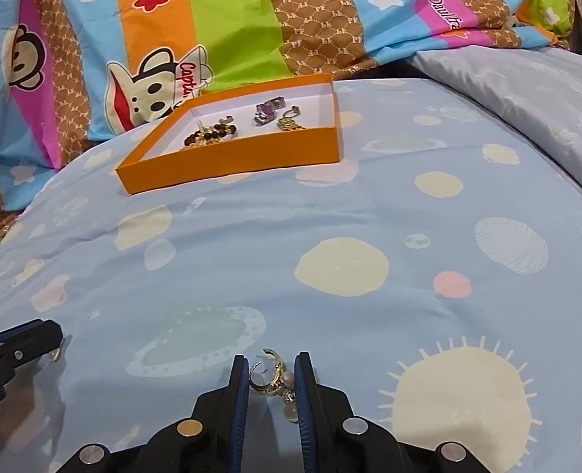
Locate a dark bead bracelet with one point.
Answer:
(213, 135)

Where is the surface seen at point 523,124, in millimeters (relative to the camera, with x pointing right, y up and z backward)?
(232, 123, -248)

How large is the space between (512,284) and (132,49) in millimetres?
641

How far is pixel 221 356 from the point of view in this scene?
14.0 cm

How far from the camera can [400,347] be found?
0.127 metres

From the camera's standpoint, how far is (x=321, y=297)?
0.156m

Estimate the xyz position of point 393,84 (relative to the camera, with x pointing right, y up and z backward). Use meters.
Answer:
(0.147, 0.223, -0.415)

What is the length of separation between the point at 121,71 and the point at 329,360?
59.2 centimetres

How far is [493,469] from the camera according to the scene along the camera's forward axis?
0.078 m

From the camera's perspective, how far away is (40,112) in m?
0.533

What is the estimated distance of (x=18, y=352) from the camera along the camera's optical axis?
12.1 centimetres

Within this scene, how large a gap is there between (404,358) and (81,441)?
0.162m

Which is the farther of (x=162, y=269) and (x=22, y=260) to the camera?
(x=22, y=260)

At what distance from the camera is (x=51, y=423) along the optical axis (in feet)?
0.395

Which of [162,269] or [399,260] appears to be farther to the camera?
[162,269]

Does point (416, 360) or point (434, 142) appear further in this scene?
point (434, 142)

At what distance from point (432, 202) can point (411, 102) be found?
8.34 inches

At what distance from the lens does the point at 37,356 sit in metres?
0.136
